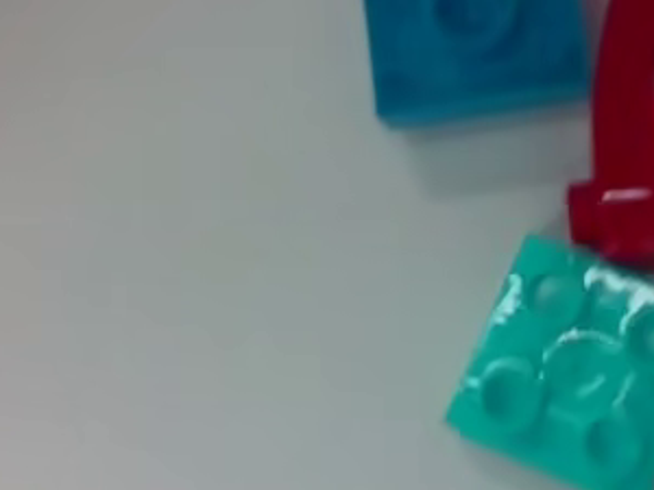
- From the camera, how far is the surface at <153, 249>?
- 214 millimetres.
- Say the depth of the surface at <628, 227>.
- 185 millimetres.
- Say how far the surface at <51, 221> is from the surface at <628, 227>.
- 93 millimetres.
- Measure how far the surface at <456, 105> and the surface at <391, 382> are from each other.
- 43 millimetres.
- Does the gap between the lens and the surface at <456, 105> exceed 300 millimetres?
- No.
